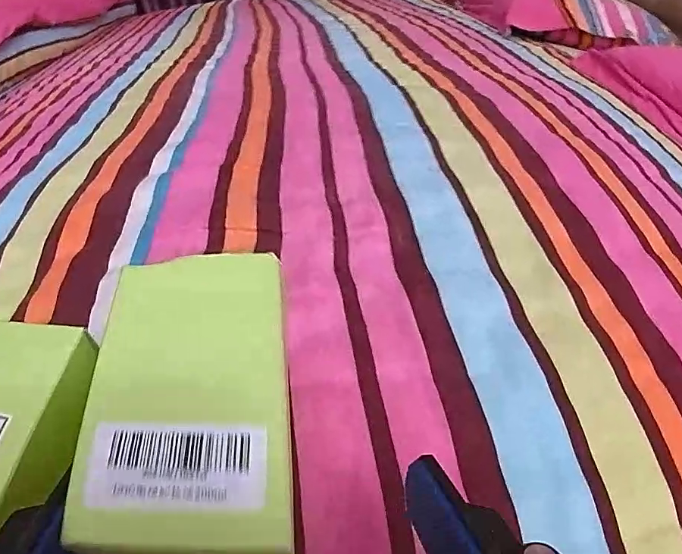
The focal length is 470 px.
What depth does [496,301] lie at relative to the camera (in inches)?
7.81

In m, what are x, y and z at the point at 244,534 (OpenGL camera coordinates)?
(-0.016, -0.046, -0.073)

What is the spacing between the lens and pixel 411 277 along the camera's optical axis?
8.21 inches

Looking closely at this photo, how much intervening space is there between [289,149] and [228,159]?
4.1 centimetres

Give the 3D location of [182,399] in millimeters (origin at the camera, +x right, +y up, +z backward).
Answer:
(-34, -26, -94)

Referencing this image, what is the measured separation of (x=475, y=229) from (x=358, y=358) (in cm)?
10.7

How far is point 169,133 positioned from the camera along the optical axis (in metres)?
0.334

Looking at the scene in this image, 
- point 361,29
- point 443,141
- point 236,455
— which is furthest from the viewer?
point 361,29

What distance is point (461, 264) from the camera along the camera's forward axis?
216mm

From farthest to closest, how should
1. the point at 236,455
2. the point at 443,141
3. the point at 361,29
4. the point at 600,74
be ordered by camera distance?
1. the point at 361,29
2. the point at 600,74
3. the point at 443,141
4. the point at 236,455

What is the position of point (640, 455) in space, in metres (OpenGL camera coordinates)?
(0.118, -0.061, -0.142)

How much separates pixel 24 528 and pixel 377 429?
11.3 centimetres

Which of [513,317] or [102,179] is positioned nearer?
[513,317]

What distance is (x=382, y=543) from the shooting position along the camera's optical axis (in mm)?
121

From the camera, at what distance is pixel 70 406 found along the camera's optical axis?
4.40 inches

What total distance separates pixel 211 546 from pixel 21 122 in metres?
0.533

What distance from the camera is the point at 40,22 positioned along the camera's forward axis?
60.3 centimetres

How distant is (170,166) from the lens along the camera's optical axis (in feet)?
0.952

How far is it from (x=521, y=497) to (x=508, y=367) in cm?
5.3

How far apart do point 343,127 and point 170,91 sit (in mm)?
207

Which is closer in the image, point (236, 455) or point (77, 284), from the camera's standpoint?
point (236, 455)

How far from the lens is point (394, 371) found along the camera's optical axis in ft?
0.556
